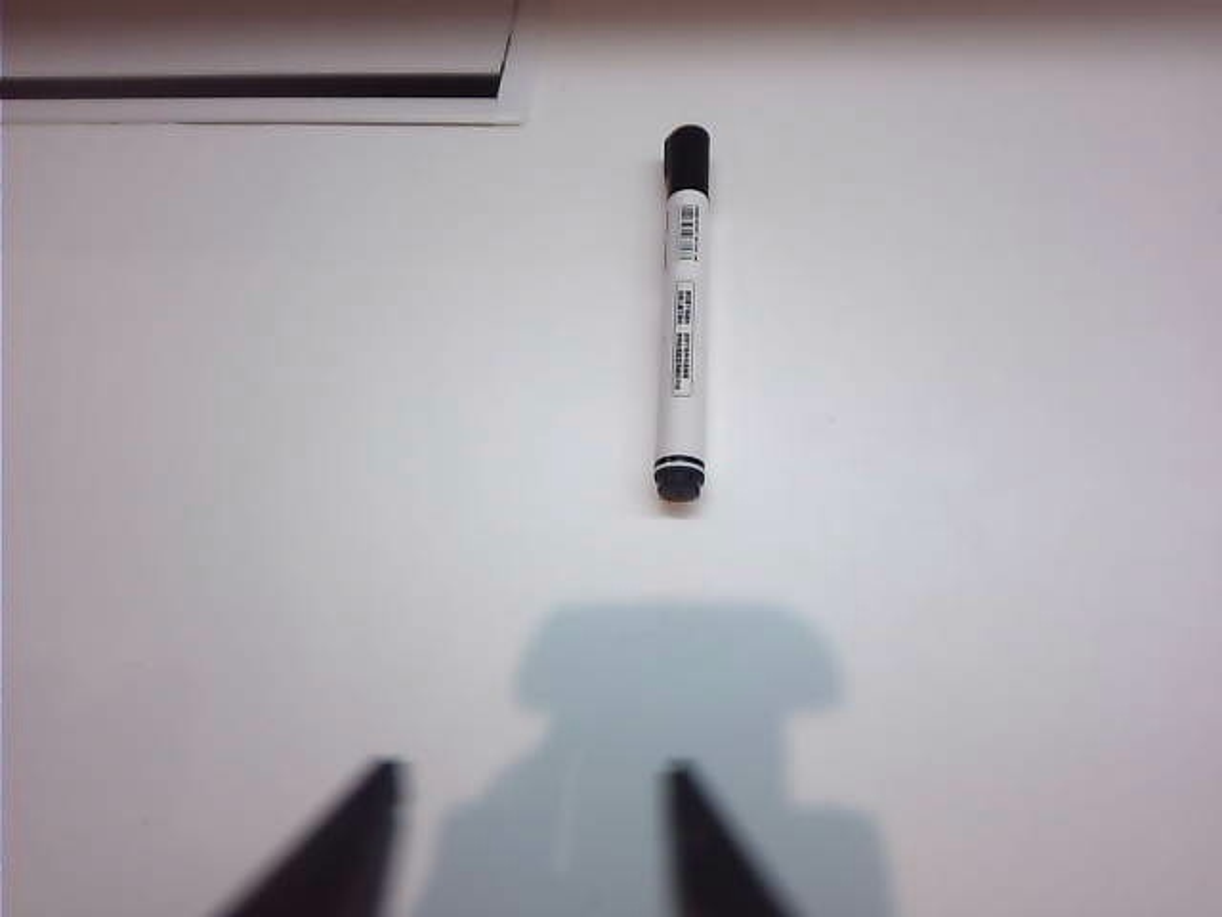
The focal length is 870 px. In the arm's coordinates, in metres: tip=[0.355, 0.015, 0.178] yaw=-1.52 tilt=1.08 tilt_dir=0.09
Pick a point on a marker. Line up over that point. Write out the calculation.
Marker: pixel (684, 153)
Going straight down, the gripper lands at: (623, 890)
Error right in the picture ~ 0.018 m
Error up in the picture ~ 0.234 m
Picture right, in the arm's axes = (cos(yaw), sin(yaw)) = (cos(-1.52), sin(-1.52)) = (0.051, -0.999)
Picture up, in the arm's axes = (-sin(yaw), cos(yaw)) = (0.999, 0.051)
Move = error right * picture right + error up * picture up = 0.018 * (0.051, -0.999) + 0.234 * (0.999, 0.051) = (0.235, -0.006) m
New position = tip + move = (0.355, 0.015) + (0.235, -0.006) = (0.590, 0.009) m
Length of the move = sqrt(0.235**2 + (-0.006)**2) = 0.235 m
Lined up before the move (within 0.02 m)? 0.235 >= 0.02, so no
